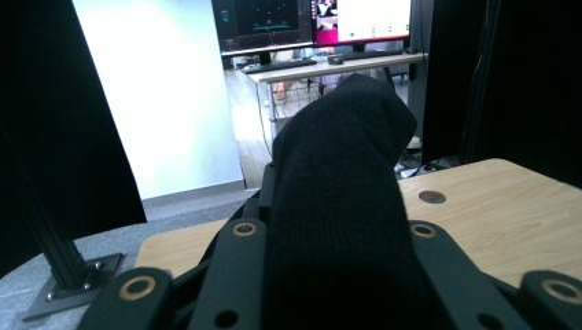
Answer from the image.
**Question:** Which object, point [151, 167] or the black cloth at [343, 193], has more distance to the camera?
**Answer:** point [151, 167]

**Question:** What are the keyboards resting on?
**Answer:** on a desk in the background

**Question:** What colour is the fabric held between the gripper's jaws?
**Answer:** The fabric is black.

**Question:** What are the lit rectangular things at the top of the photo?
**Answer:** They are computer monitors.

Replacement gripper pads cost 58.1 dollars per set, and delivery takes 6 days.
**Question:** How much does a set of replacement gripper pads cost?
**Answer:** 58.1 dollars

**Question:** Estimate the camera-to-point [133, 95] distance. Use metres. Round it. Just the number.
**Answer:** 1.7

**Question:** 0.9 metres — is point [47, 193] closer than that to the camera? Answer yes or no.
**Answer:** no

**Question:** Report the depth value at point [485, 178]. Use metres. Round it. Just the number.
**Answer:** 0.6

